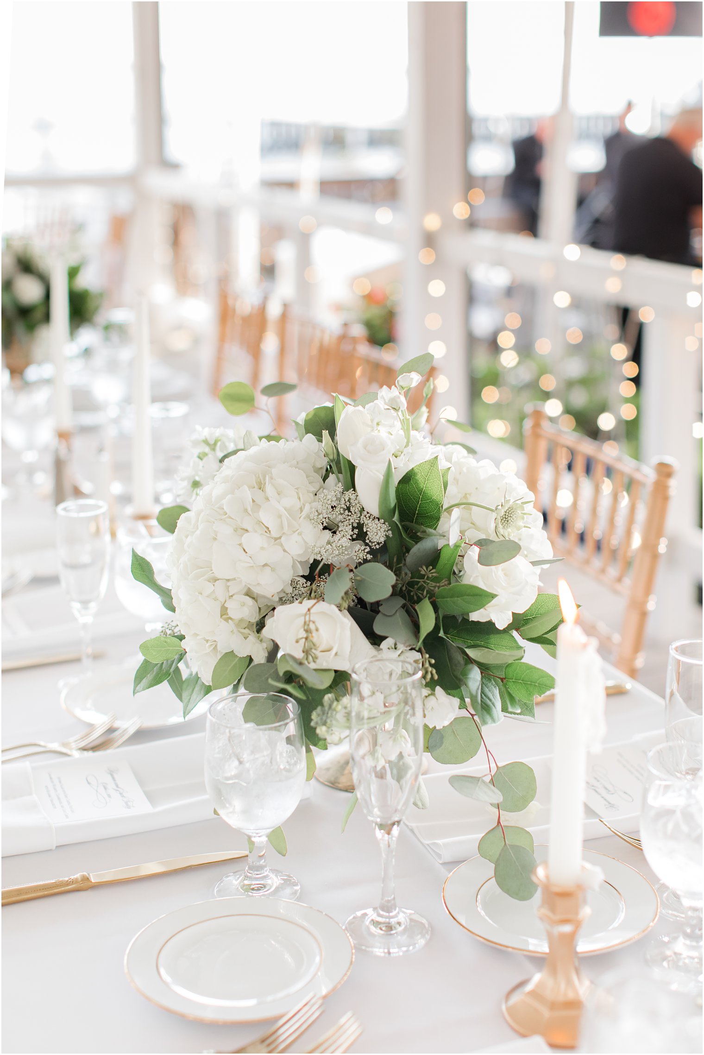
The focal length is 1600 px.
Query: How far is the white taper candle at (142, 419) from where the picture was taken? Roughly is fine.
Result: Roughly 1.67 metres
Query: Is pixel (512, 782) in excess of 2 metres from the lens? (yes/no)
Result: No
Query: In this picture, how far from the camera is the white dinner plate at (238, 959)? Roughly is fine.
Result: Roughly 1.11 metres
Query: Give the 3D distance separating the white taper candle at (142, 419) and the glass stemware at (387, 789). Roughly is fine.
Result: Roughly 0.68 metres
Query: I want the one farther from the camera, pixel (454, 472) or the gold candlestick holder at (557, 972).
Result: Pixel (454, 472)
Query: Compute the norm of the vector from the white dinner plate at (238, 959) to the gold candlestick holder at (557, 972). Roughly is fine.
Result: Roughly 0.22 metres
Query: What is the true 3D distance from pixel (56, 840) to pixel (454, 472)? Roughly is fine.
Result: Roughly 0.43 metres
